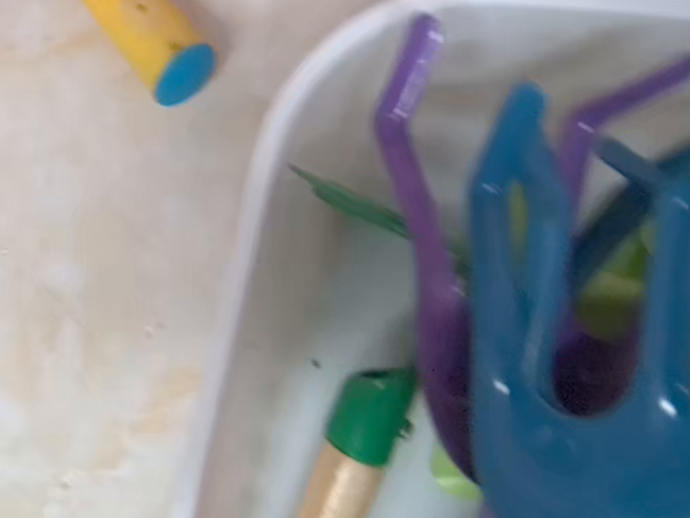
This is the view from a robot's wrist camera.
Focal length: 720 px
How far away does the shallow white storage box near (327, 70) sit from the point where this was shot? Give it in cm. The shallow white storage box near (327, 70) sits about 18.6 cm away.
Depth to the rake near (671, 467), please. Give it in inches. It's roughly 6.6 in from the lens.
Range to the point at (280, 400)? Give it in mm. 230 mm.
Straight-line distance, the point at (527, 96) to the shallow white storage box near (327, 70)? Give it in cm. ~4.5 cm
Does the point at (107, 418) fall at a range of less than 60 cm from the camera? yes
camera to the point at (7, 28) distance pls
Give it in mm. 265 mm or so.
